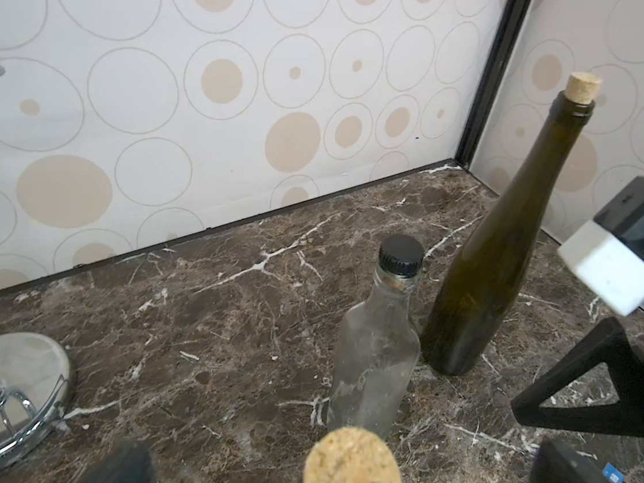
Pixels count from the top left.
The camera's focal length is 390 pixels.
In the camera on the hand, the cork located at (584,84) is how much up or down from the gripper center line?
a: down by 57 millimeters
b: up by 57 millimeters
b
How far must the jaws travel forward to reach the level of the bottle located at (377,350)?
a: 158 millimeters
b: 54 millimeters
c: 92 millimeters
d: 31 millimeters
a
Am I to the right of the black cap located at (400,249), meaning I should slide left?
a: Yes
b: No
b
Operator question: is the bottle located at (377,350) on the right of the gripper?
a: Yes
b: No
a
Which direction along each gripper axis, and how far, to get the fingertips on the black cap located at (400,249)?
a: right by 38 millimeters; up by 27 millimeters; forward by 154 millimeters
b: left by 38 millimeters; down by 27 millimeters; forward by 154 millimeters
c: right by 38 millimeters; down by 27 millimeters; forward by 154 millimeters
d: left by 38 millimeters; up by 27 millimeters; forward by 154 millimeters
c
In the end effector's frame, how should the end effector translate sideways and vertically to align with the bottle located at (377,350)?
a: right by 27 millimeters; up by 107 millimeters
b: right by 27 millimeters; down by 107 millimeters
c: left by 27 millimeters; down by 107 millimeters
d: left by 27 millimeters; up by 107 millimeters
b
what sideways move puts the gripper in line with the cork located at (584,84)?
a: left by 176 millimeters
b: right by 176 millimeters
b
